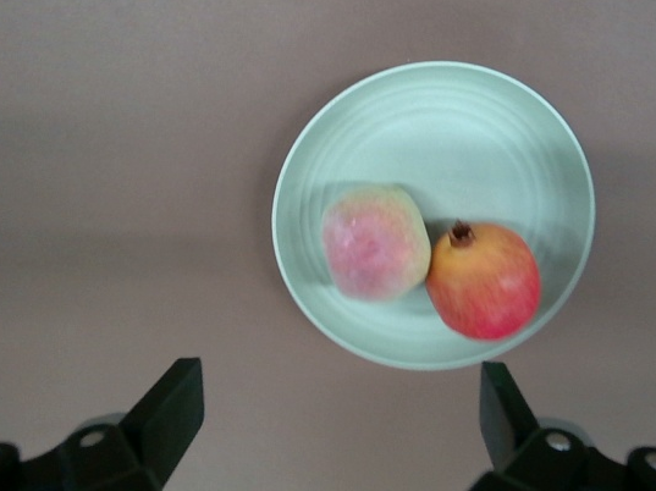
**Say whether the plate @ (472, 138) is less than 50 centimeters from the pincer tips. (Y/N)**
Y

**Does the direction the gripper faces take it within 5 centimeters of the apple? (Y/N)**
N

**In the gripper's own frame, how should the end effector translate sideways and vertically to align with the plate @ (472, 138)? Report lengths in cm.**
8.0 centimeters right; 8.3 centimeters up

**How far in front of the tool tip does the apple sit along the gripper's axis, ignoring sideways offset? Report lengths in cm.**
around 12.8 centimeters

